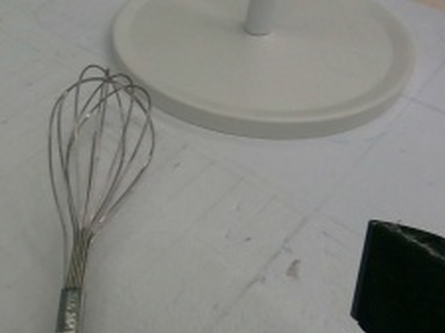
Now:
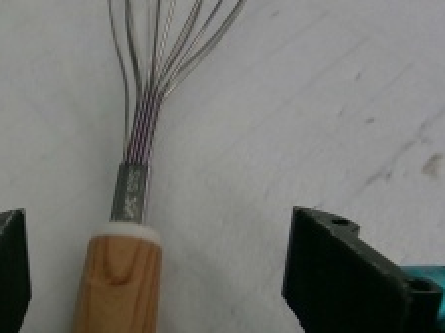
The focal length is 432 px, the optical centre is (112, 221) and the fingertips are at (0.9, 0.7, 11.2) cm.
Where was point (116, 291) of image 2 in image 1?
out of view
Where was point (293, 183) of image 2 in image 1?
[194, 291]
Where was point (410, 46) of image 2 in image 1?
[273, 182]
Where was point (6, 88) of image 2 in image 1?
out of view
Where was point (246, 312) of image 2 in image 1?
out of view
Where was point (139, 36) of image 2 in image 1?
[73, 193]
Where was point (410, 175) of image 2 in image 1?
[278, 277]
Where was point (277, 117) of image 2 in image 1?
[181, 243]
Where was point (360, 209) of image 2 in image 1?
[244, 306]
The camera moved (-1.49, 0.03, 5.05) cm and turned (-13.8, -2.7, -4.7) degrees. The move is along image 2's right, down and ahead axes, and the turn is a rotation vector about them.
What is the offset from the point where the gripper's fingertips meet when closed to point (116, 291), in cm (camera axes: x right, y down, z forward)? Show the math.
Match in image 1: out of view, so can't triangulate
Estimated depth ~ 10.5 cm
Right of the camera = (x - centre x) * depth / focal length = (116 - 112) * 10.5 / 432 = 0.1 cm
Down from the camera = (y - centre y) * depth / focal length = (291 - 221) * 10.5 / 432 = 1.7 cm
Offset = (right, down, depth) - fingertips = (0.1, 1.7, 10.5) - (0.9, 0.7, 11.2) = (-0.8, 1.0, -0.7) cm
Between the fingers? yes
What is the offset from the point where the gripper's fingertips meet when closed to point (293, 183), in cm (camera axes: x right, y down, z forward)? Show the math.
Match in image 1: (194, 291)
Lens distortion: small
Corrected for the turn = (194, 291) rotated by (13.8, 2.7, 4.7) degrees = (213, 194)
Disparity in x = 213 - 293 = -80 px
Pixels from centre = 213 - 112 = 101 px
Depth = (focal length * move right - pixels from centre * move ahead) / disparity = (432 * (-1.49) - 101 * 5.05) / (-80) = (-643.68 - 510.05) / (-80) = -1153.73 / (-80) = 14.4 cm
Right of the camera = (x - centre x) * depth / focal length = (293 - 112) * 14.4 / 432 = 6.0 cm
Down from the camera = (y - centre y) * depth / focal length = (183 - 221) * 14.4 / 432 = -1.3 cm
Offset = (right, down, depth) - fingertips = (6.0, -1.3, 14.4) - (0.9, 0.7, 11.2) = (5.1, -2.0, 3.2) cm
Between the fingers? no
